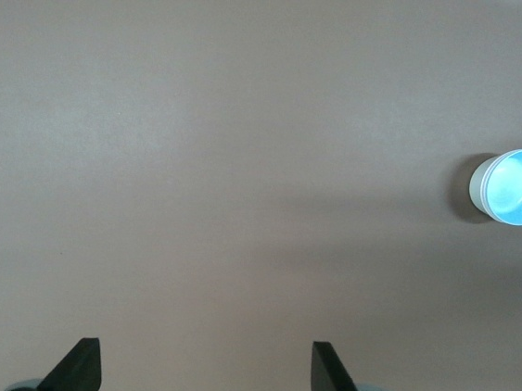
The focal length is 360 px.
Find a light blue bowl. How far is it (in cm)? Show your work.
Location: (497, 181)
Endpoints: (496, 157), (496, 220)
Size in the image = 220 - 157 = 63 px
Real size ≈ 9.9 cm
Depth = focal length × real size / size in the image = 360 × 9.9 / 63 = 56.6 cm
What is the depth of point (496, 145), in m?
0.598
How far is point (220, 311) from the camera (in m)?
0.634
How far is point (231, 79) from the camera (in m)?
0.570
